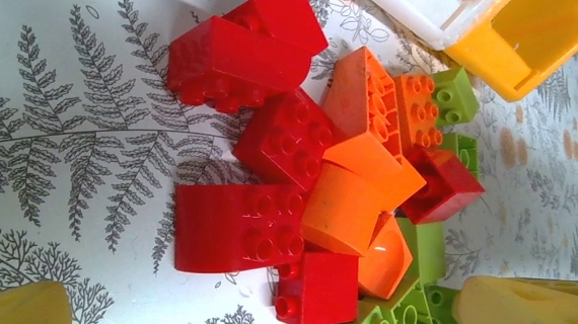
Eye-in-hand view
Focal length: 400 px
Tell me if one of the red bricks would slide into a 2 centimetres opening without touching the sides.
no

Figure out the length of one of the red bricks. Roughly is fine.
around 5 centimetres

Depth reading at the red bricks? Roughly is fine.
around 14 centimetres

